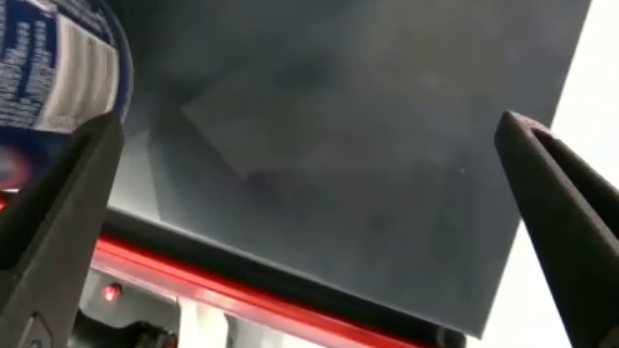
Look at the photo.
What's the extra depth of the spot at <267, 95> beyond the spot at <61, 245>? 61 mm.
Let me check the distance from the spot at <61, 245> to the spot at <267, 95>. 77 mm.
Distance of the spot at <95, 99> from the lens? 126 mm.
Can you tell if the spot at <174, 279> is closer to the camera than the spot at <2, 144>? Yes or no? No.
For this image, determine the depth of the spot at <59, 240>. 83 mm.
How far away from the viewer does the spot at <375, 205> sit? 147 mm.
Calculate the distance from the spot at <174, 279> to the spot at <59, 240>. 70 mm.
